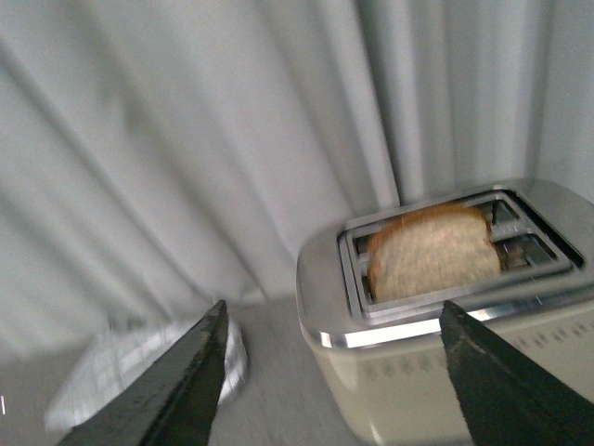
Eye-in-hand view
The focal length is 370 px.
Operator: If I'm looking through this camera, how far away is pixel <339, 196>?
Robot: Roughly 19.0 in
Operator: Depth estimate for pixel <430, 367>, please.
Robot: Roughly 10.8 in
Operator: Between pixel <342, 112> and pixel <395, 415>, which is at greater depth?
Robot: Pixel <342, 112>
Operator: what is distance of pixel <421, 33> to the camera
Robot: Roughly 15.7 in
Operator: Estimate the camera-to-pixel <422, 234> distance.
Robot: Roughly 10.5 in
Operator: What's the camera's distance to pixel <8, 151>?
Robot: Roughly 16.7 in
